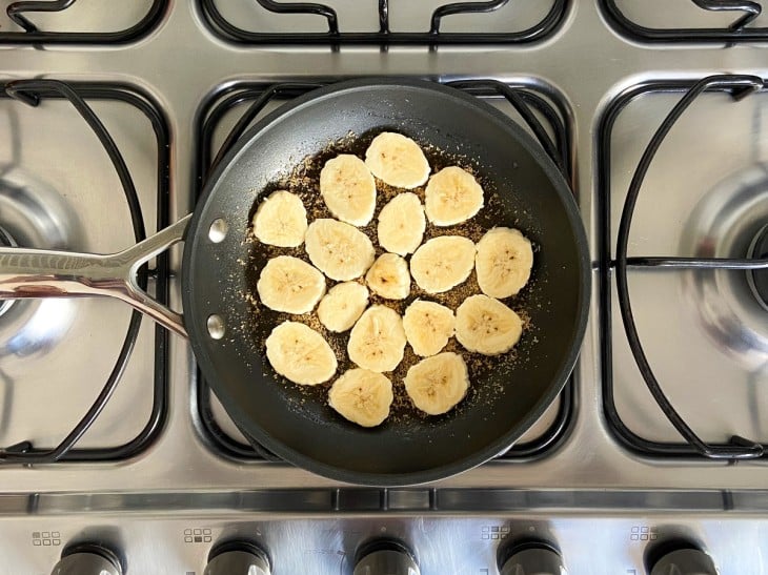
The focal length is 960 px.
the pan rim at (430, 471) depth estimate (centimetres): 52.9
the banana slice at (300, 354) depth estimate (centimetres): 58.8
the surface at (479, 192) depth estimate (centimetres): 59.2
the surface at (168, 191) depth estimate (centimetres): 57.1
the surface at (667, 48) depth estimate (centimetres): 57.6
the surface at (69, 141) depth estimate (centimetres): 58.6
